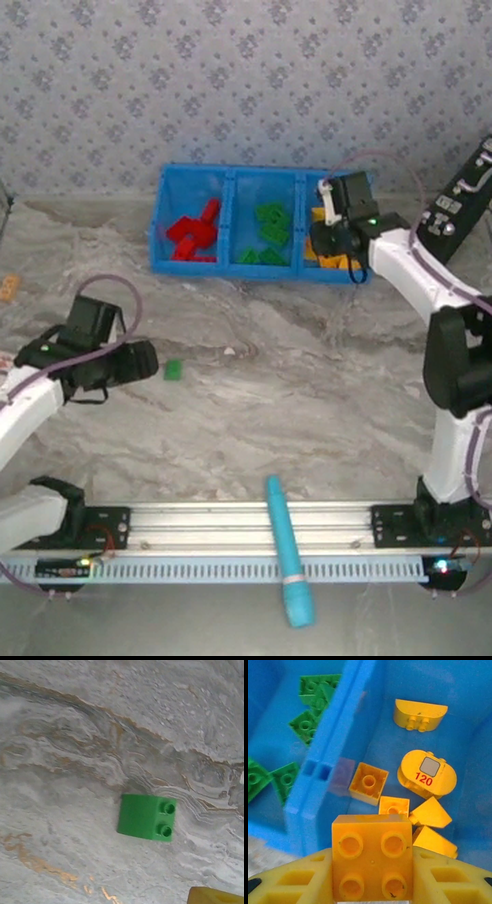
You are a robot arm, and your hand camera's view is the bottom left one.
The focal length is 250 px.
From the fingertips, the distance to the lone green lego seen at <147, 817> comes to 98 millimeters.
